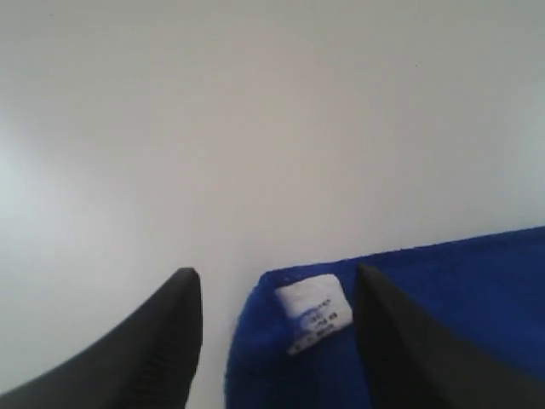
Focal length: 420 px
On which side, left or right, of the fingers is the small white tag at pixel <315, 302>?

For the small white tag at pixel <315, 302>, it's right.

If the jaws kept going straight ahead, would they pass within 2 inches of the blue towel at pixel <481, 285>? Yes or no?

No

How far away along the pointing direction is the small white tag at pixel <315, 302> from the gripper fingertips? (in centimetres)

3.1 centimetres ahead.

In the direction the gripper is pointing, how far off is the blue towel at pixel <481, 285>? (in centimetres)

3.5 centimetres forward.

